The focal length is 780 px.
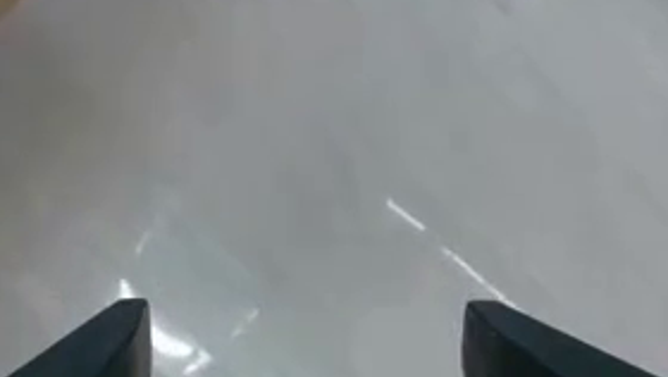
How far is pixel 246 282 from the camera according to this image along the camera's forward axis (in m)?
0.339

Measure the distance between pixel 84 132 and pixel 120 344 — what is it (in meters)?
0.273

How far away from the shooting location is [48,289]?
1.096 feet

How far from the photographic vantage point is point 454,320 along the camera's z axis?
34.3cm

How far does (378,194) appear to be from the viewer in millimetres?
345

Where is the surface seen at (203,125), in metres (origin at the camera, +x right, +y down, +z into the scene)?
(-0.058, -0.028, 0.342)

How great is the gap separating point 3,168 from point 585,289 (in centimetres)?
26.2

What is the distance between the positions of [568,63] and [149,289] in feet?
0.688

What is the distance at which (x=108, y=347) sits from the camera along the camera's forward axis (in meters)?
0.083

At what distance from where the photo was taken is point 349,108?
346mm

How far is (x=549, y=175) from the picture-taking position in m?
0.349

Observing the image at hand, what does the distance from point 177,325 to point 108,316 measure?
0.250 meters

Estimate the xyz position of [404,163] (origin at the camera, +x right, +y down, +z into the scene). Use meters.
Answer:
(0.030, -0.011, 0.346)

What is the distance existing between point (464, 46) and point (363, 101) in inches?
1.98

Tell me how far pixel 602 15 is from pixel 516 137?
0.066 meters

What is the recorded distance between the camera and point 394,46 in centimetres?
34.9

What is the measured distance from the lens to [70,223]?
1.103 ft

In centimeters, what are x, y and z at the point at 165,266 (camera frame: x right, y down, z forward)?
(-7.5, 3.4, 33.8)
